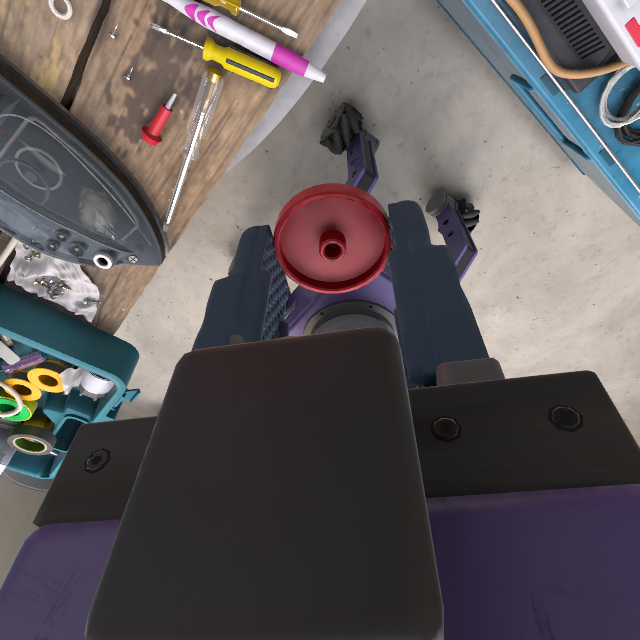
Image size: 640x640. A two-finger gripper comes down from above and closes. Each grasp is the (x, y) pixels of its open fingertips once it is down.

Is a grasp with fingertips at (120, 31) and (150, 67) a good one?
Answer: No

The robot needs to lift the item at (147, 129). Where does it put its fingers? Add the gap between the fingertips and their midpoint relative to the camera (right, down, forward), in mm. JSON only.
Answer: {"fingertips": [[140, 152], [187, 73]], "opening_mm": 83, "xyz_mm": [-132, -172, 358]}

